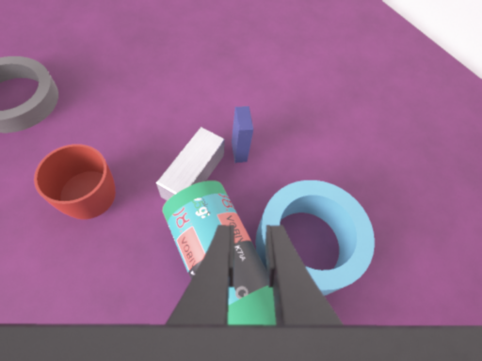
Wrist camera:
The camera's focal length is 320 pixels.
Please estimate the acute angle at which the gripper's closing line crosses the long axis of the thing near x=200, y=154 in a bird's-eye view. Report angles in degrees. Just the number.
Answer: 61
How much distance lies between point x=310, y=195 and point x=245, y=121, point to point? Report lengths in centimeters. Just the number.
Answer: 10.2
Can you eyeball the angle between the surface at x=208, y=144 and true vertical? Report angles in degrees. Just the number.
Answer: 90
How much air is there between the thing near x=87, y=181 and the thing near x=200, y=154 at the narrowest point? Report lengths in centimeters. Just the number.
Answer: 4.6
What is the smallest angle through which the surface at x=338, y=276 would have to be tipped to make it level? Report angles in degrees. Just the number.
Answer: 0
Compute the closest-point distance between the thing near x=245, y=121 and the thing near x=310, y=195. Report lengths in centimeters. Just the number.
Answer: 6.5
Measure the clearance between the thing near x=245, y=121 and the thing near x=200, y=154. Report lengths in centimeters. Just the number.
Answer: 1.2
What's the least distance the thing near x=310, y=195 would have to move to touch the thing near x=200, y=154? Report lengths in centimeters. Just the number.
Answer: 7.9
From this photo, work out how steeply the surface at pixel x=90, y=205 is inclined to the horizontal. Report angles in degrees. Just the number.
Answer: 88
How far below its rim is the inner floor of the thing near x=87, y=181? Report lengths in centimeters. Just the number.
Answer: 4.7
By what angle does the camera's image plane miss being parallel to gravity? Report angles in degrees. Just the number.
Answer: 62
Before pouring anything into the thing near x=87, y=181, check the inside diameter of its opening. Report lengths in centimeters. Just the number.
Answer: 6.1
